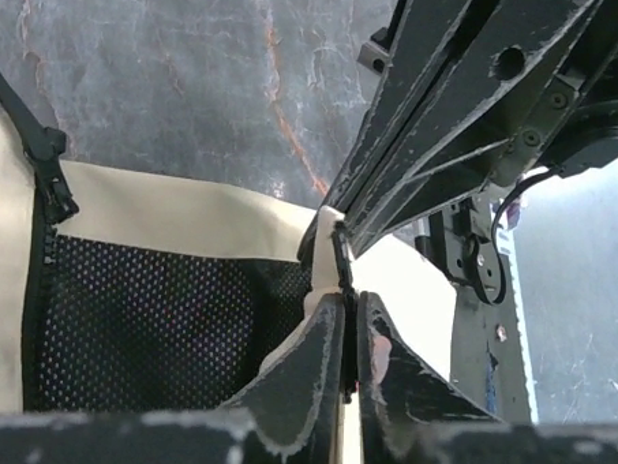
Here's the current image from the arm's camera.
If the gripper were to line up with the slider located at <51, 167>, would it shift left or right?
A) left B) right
A) left
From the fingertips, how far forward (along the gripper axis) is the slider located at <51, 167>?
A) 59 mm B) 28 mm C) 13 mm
A) 59 mm
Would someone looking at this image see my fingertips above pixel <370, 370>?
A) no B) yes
B) yes
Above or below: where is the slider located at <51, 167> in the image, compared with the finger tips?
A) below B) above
B) above
